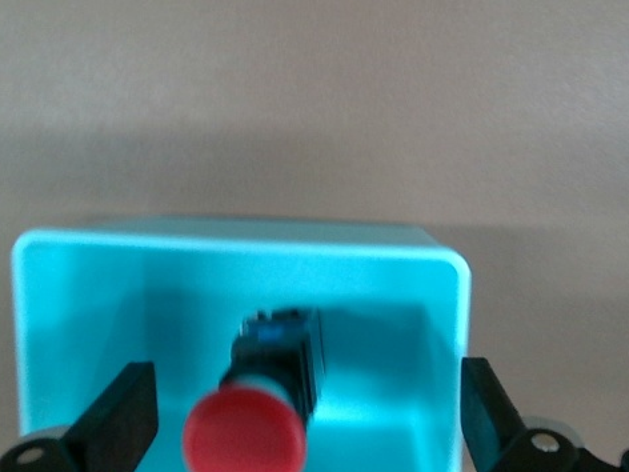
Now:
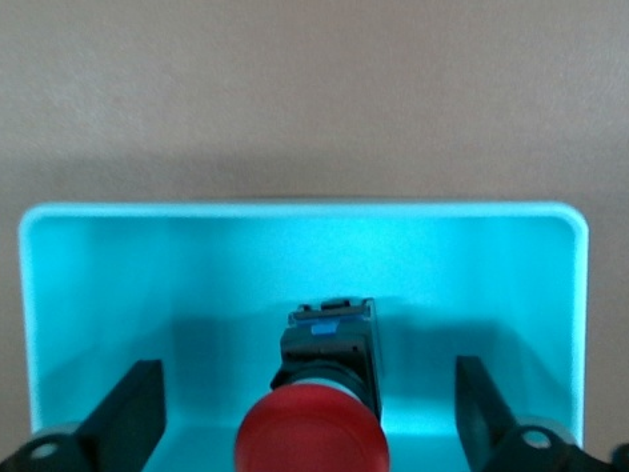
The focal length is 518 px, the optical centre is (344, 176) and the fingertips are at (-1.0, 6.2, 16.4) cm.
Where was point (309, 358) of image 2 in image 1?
[253, 361]
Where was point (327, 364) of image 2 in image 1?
[265, 368]
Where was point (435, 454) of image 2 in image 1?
[365, 441]
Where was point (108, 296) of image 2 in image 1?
[89, 301]
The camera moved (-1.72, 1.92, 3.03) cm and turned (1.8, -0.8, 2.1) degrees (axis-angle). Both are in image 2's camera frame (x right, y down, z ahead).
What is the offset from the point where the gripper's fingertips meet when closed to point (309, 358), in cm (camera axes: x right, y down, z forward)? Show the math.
Same point in image 1: (253, 361)
Lens distortion: small
Corrected for the turn = (253, 361) rotated by (-1.8, 0.8, -2.1) degrees = (267, 382)
Shift in x = 267 − 309 = -42 px
Pixels from centre = 267 − 344 = -77 px
Depth = (focal length × move right − pixels from centre × move ahead) / shift = (518 × (-1.72) − (-77) × 3.03) / (-42) = (-890.96 − (-233.31)) / (-42) = -657.65 / (-42) = 15.7 cm
Right of the camera = (x − centre x) × depth / focal length = (309 − 344) × 15.7 / 518 = -1.1 cm
Down from the camera = (y − centre y) × depth / focal length = (358 − 176) × 15.7 / 518 = 5.5 cm
Offset = (right, down, depth) − fingertips = (-1.1, 5.5, 15.7) − (-1.0, 6.2, 16.4) = (-0.1, -0.7, -0.7) cm
Is that point where the fingertips would close? yes
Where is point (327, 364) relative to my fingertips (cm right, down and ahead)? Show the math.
Same point in image 1: (265, 368)
Lens distortion: small
Corrected for the turn = (265, 368) rotated by (-1.8, 0.8, -2.1) degrees = (279, 389)
Shift in x = 279 − 327 = -48 px
Pixels from centre = 279 − 344 = -65 px
Depth = (focal length × move right − pixels from centre × move ahead) / shift = (518 × (-1.72) − (-65) × 3.03) / (-48) = (-890.96 − (-196.95)) / (-48) = -694.01 / (-48) = 14.5 cm
Right of the camera = (x − centre x) × depth / focal length = (327 − 344) × 14.5 / 518 = -0.5 cm
Down from the camera = (y − centre y) × depth / focal length = (364 − 176) × 14.5 / 518 = 5.3 cm
Offset = (right, down, depth) − fingertips = (-0.5, 5.3, 14.5) − (-1.0, 6.2, 16.4) = (0.5, -0.9, -1.9) cm
Is that point where the fingertips would close? maybe
